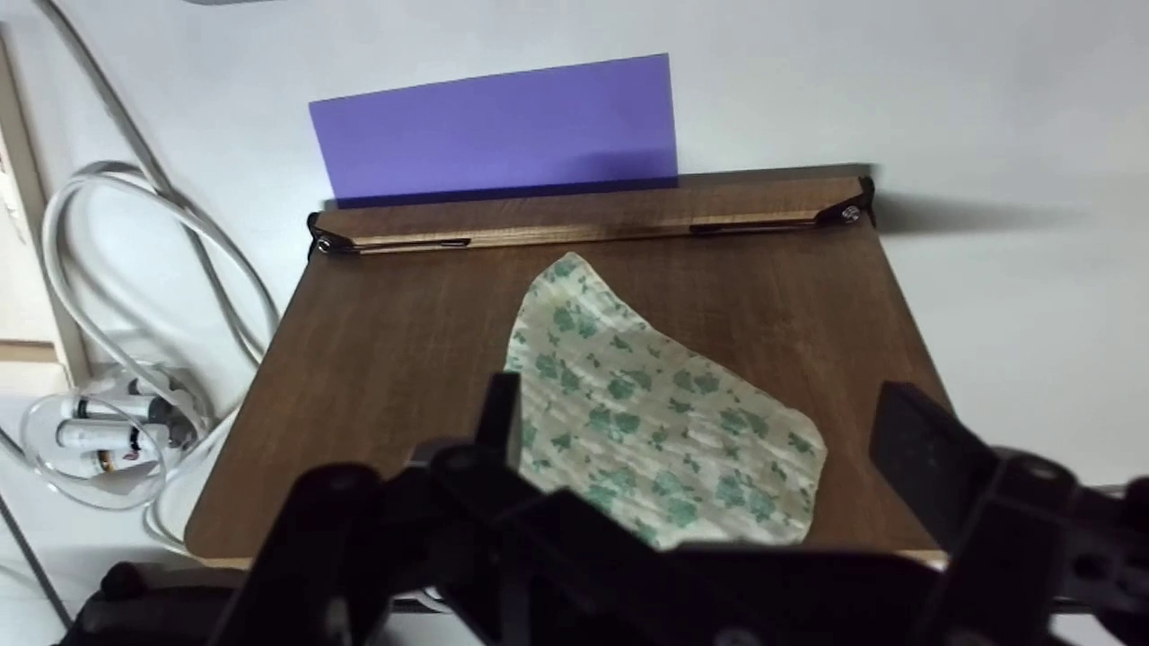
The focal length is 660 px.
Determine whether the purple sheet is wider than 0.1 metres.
no

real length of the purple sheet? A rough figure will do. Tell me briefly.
Roughly 0.26 metres at its longest.

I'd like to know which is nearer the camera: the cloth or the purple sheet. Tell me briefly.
The cloth.

